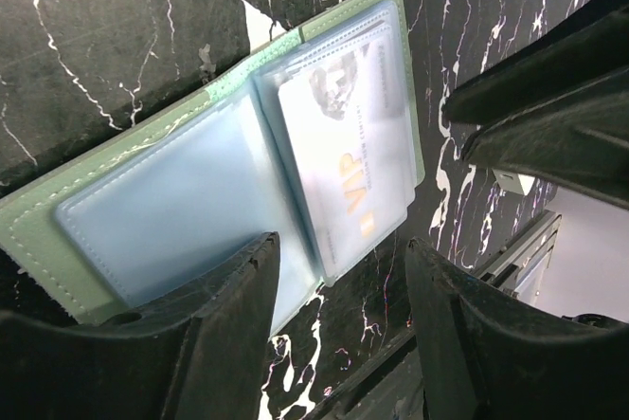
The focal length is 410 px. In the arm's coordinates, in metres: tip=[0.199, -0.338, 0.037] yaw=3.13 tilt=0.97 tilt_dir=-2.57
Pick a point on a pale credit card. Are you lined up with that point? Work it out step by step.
Pale credit card: pixel (350, 155)
Spot straight below the gripper: (314, 234)
Error right in the picture ≈ 0.020 m
Error up in the picture ≈ 0.027 m
Picture right, in the arm's axes = (cos(yaw), sin(yaw)) = (cos(3.13), sin(3.13)) = (-1.000, 0.012)
Picture up, in the arm's axes = (-sin(yaw), cos(yaw)) = (-0.012, -1.000)
Move = error right · picture right + error up · picture up = 0.020 · (-1.000, 0.012) + 0.027 · (-0.012, -1.000) = (-0.020, -0.027) m
Goal = tip + move = (0.199, -0.338) + (-0.020, -0.027) = (0.179, -0.365) m
Length of the move = √((-0.020)² + (-0.027)²) = 0.034 m
Lined up (within 0.02 m)? 0.034 ≥ 0.02, so no
